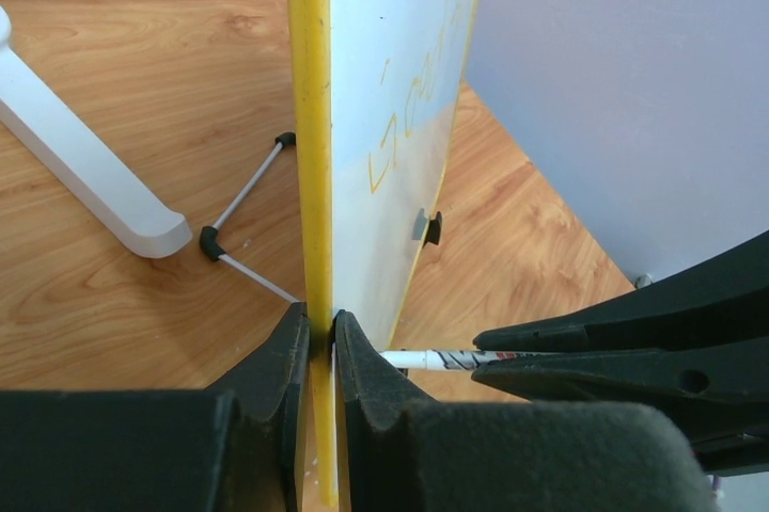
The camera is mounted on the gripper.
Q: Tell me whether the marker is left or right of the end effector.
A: right
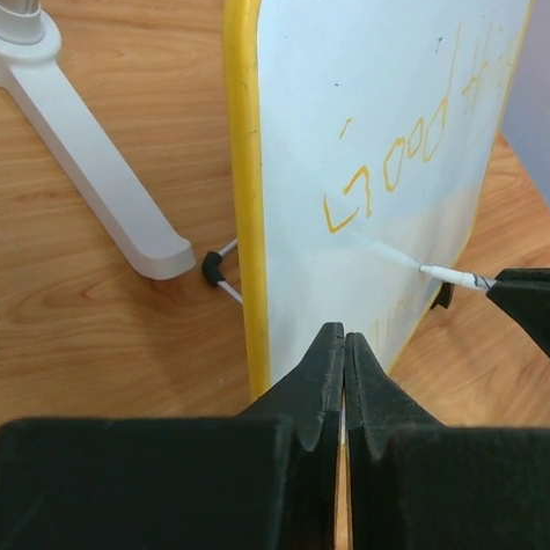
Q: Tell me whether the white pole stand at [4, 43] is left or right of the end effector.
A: left
